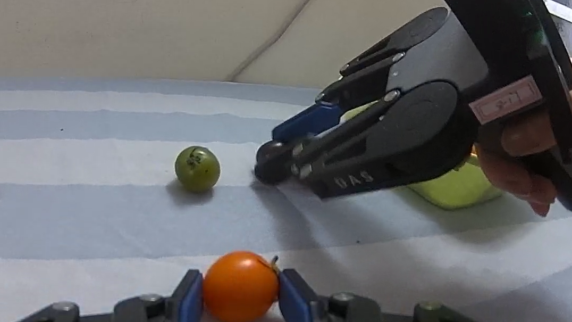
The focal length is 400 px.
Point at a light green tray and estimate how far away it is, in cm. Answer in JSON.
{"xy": [457, 188], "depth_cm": 26.5}
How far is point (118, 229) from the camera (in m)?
0.192
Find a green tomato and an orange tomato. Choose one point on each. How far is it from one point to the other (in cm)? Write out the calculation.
Green tomato: at (196, 167), depth ≈ 22.2 cm
Orange tomato: at (240, 287), depth ≈ 13.9 cm
Difference across the image ≈ 5.4 cm
Depth difference = 22.2 − 13.9 = 8.3 cm
Straight-line distance = √(difference across the image² + depth difference²) = √(5.4² + 8.3²) = 9.9 cm
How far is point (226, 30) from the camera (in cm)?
44.1
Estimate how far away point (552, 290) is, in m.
0.219
